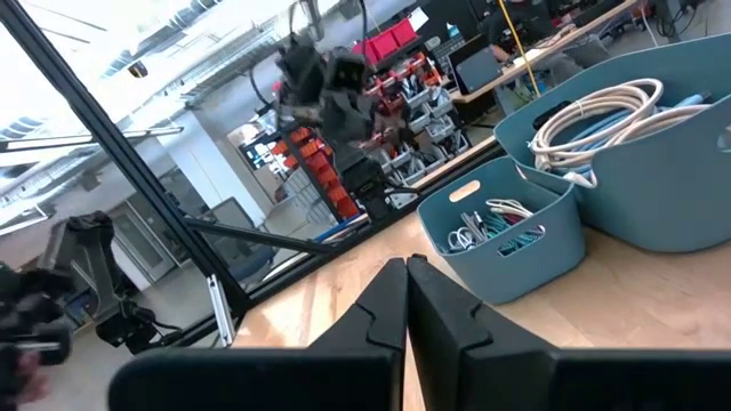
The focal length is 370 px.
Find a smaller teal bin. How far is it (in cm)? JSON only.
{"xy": [500, 277], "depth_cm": 34.7}
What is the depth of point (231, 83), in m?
4.591
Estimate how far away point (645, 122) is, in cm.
36.4
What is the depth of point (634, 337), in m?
0.264
